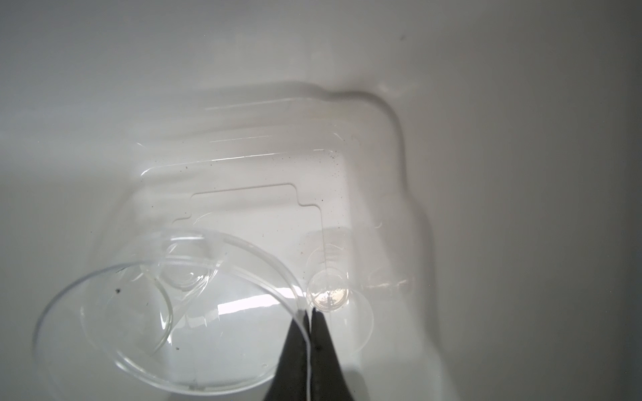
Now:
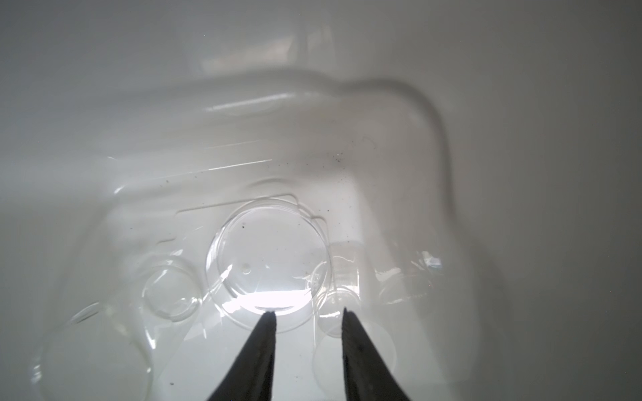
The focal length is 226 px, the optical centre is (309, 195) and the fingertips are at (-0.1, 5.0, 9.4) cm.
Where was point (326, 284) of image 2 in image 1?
[318, 263]
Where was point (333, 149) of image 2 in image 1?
[327, 146]
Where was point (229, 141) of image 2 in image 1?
[240, 136]
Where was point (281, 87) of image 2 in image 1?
[282, 93]
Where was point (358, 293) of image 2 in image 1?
[347, 273]
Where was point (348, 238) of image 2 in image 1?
[338, 225]
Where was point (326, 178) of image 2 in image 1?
[322, 171]
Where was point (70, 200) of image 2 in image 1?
[102, 180]
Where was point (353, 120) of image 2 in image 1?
[343, 123]
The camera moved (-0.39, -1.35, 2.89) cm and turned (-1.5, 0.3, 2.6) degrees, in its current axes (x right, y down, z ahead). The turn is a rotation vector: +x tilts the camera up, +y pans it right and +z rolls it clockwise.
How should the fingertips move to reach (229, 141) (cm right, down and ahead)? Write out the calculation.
In image 1: (240, 136)
Lens distortion: small
With the camera's turn undone = (240, 136) rotated by (1.5, -0.3, -2.6) degrees = (235, 133)
Disparity in y = 133 - 141 = -8 px, too small to triangulate
Estimated depth ~ 16.9 cm
Right of the camera ~ -6.0 cm
Down from the camera ~ -3.8 cm
Offset = (right, down, depth) - fingertips = (-6.0, -3.8, 16.9) - (-0.1, 5.0, 9.4) = (-5.9, -8.8, 7.5) cm
Would closing now pinch that exact spot? no
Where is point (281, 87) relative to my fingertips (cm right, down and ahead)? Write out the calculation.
In image 1: (282, 93)
Lens distortion: small
With the camera's turn undone = (282, 93) rotated by (1.5, -0.3, -2.6) degrees = (276, 87)
Disparity in x = 276 - 281 = -5 px, too small to triangulate
Estimated depth ~ 16.4 cm
Right of the camera ~ -2.1 cm
Down from the camera ~ -7.4 cm
Offset = (right, down, depth) - fingertips = (-2.1, -7.4, 16.4) - (-0.1, 5.0, 9.4) = (-2.0, -12.4, 7.0) cm
Would closing now pinch that exact spot? no
